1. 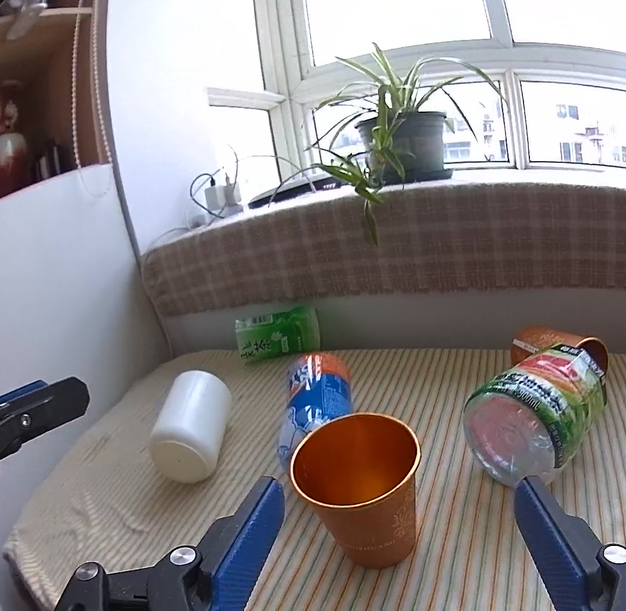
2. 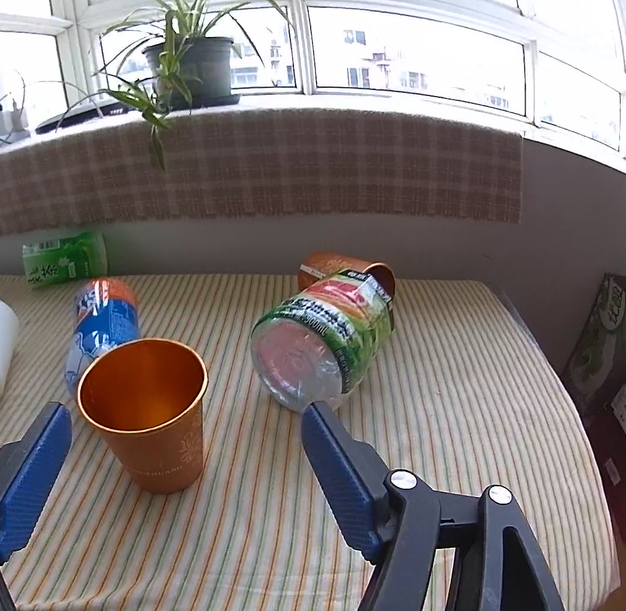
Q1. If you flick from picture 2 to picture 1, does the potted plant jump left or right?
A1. Right

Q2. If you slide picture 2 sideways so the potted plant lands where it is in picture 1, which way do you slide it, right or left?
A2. Right

